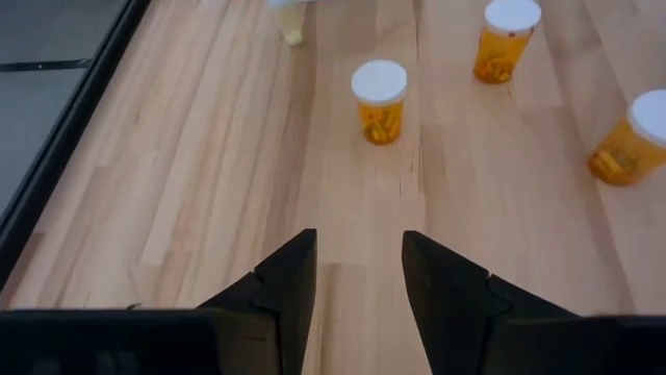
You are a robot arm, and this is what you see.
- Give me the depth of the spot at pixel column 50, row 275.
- 0.312 meters.
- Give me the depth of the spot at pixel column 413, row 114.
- 0.338 meters.
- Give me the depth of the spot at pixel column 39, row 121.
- 1.702 meters.
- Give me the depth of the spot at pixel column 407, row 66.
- 0.369 meters.
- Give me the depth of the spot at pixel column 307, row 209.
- 0.305 meters.
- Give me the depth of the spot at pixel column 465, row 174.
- 0.300 meters.
